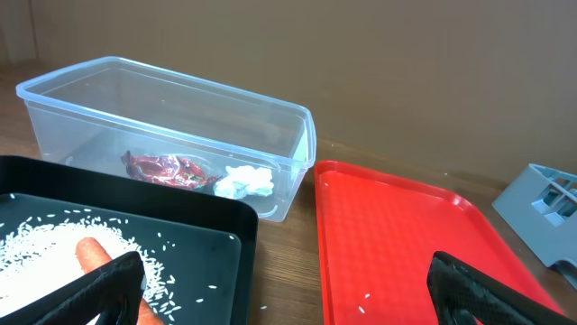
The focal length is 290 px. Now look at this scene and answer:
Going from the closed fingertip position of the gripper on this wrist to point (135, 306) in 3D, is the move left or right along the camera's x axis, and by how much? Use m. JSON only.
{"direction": "left", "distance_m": 0.047}

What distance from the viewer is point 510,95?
1.835 feet

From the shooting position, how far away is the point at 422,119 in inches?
23.44

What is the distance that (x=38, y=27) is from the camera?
1.835 ft

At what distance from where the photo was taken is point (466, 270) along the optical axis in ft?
0.25

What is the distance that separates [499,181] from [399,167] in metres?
0.25

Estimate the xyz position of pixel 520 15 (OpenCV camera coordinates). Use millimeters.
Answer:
(397, -252, 495)

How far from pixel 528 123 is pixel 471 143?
4.28 inches

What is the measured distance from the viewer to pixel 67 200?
0.31 m

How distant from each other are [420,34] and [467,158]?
0.947 ft

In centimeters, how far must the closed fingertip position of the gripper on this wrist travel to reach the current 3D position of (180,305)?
19.6

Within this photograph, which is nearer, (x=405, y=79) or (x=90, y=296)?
(x=90, y=296)

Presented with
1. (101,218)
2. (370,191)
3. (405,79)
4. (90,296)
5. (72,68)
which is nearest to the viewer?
(90,296)

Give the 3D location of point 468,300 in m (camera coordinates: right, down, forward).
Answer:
(0.047, 0.036, 0.075)

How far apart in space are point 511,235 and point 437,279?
0.54 metres

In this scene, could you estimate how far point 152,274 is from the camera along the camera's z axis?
263mm

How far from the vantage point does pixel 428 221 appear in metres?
0.46

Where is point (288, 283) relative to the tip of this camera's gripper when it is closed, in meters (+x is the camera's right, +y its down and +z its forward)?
(0.001, 0.088, 0.203)

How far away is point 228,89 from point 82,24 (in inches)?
13.84

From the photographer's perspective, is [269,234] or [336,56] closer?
[269,234]

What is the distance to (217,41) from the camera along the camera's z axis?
21.61 inches

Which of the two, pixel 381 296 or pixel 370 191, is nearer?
pixel 381 296

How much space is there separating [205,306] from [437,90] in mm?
547

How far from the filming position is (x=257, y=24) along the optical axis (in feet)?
1.74

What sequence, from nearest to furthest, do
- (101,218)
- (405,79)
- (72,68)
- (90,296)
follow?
(90,296) < (101,218) < (72,68) < (405,79)

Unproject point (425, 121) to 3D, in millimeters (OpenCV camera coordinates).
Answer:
(279, -85, 596)

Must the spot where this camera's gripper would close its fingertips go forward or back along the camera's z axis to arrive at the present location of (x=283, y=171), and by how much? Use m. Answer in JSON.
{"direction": "forward", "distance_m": 0.218}
